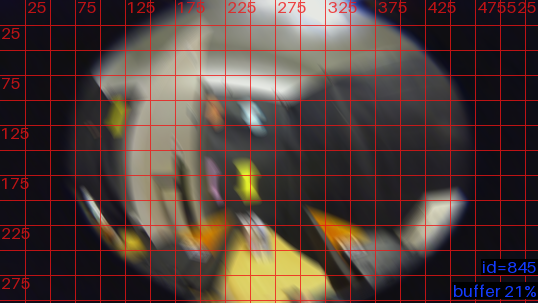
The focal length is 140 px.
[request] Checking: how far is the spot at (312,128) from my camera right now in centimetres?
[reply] 91.6 centimeters.
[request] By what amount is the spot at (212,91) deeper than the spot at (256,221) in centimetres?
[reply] 32.6 centimeters.
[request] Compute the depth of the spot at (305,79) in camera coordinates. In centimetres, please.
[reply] 164.6 centimeters.
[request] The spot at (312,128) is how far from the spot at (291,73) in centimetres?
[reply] 120.5 centimeters.
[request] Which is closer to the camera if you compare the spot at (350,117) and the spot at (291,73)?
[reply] The spot at (350,117).
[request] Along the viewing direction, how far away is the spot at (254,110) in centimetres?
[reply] 110.0 centimeters.
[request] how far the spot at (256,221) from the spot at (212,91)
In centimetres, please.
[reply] 111.6 centimeters.
